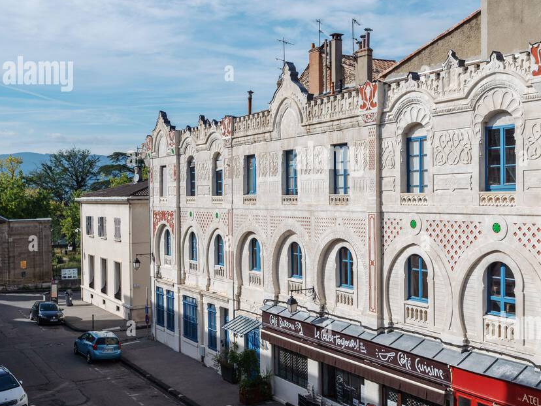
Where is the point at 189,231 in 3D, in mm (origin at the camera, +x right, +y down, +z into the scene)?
(-3837, 1375, 28746)

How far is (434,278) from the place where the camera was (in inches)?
593

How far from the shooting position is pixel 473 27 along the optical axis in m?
16.8

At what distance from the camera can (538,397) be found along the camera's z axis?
11700mm

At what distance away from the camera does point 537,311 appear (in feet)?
41.2

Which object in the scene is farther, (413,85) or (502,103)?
(413,85)

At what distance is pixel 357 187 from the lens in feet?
57.8

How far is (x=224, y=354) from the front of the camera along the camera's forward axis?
2434 centimetres

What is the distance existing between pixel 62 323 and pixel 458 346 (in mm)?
28589

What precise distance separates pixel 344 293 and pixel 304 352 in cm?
237

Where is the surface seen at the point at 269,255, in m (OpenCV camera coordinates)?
(-0.01, 1.97, 21.94)

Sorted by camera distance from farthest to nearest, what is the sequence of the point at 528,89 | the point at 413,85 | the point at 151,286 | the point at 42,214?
1. the point at 42,214
2. the point at 151,286
3. the point at 413,85
4. the point at 528,89

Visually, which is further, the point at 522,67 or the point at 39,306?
the point at 39,306

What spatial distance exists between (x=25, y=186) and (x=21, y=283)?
31524 millimetres

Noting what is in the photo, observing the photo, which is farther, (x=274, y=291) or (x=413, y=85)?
(x=274, y=291)

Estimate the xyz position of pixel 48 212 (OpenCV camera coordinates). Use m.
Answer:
(-23.12, 0.92, 63.92)

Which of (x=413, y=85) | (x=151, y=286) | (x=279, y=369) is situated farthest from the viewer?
(x=151, y=286)

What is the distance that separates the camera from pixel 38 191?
6739cm

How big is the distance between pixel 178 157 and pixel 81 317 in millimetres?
15185

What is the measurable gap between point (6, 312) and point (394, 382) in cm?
3351

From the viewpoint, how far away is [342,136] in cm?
1825

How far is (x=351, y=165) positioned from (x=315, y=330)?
537cm

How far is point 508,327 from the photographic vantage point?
13199 millimetres
